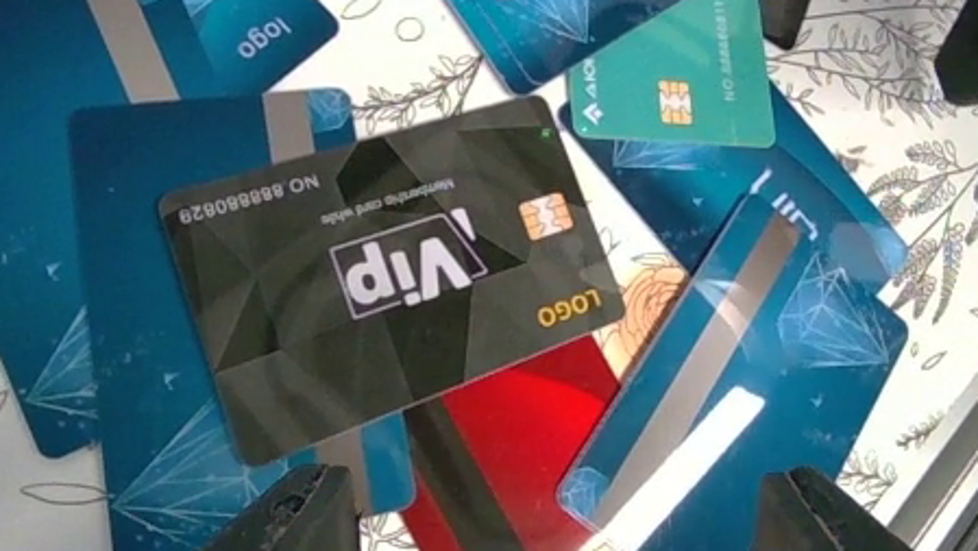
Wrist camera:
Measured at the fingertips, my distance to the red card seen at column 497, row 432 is 10 centimetres.
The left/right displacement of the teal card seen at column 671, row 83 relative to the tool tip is 3 centimetres right.
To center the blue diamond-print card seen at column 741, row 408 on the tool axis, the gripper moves 4 centimetres right and 6 centimetres down.
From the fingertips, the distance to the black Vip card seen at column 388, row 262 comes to 10 centimetres.
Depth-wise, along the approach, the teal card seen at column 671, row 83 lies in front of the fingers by 15 centimetres.
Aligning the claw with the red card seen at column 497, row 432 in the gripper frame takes 1 centimetre left and 6 centimetres down.
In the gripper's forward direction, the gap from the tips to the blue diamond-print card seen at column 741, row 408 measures 10 centimetres.
